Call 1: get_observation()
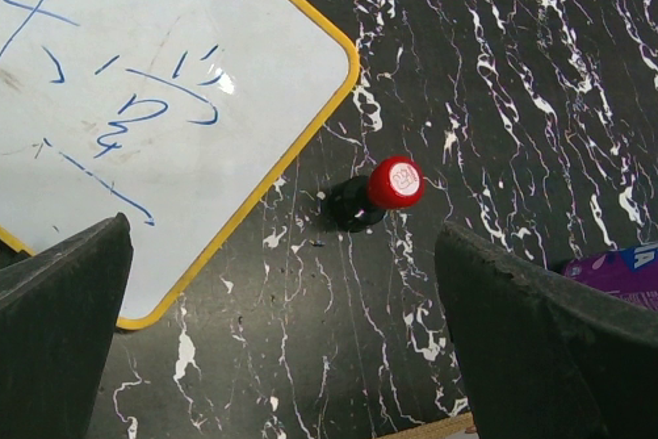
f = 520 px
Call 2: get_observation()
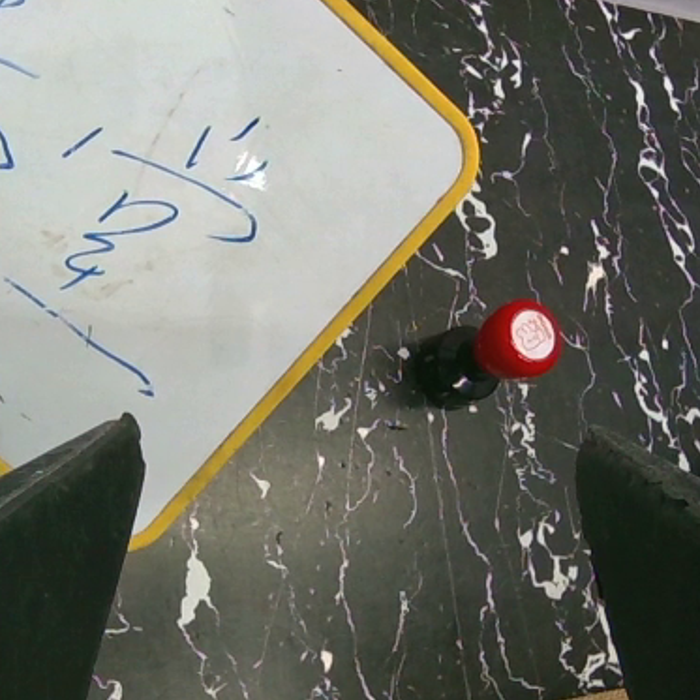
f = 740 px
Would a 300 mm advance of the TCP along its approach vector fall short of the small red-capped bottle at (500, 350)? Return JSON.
{"answer": false}

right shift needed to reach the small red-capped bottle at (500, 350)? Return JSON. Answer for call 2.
{"answer": true}

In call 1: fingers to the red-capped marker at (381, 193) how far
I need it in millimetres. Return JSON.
{"answer_mm": 206}

